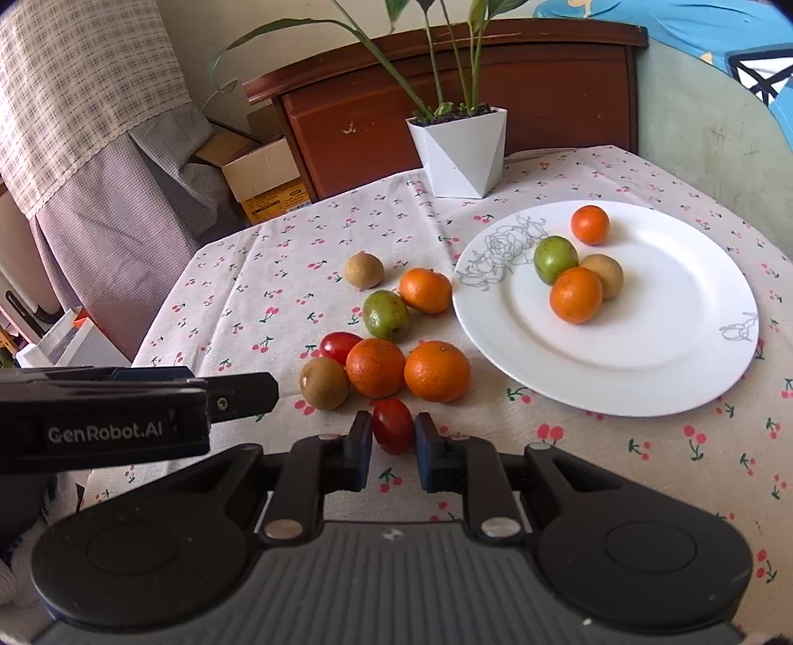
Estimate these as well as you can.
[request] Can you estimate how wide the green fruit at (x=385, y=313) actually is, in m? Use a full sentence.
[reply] The real width of the green fruit at (x=385, y=313) is roughly 0.027 m.
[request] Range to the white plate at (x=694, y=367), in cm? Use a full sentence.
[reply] From where the picture was taken, the white plate at (x=694, y=367) is about 14.0 cm away.
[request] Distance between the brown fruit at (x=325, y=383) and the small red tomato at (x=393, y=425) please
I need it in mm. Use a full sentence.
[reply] A string stretched from the brown fruit at (x=325, y=383) to the small red tomato at (x=393, y=425) would measure 57 mm.
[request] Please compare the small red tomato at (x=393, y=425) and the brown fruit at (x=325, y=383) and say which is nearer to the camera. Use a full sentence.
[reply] In the depth comparison of the small red tomato at (x=393, y=425) and the brown fruit at (x=325, y=383), the closer one is the small red tomato.
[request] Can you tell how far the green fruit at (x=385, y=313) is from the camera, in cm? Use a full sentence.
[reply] The z-distance from the camera to the green fruit at (x=385, y=313) is 21.4 cm.
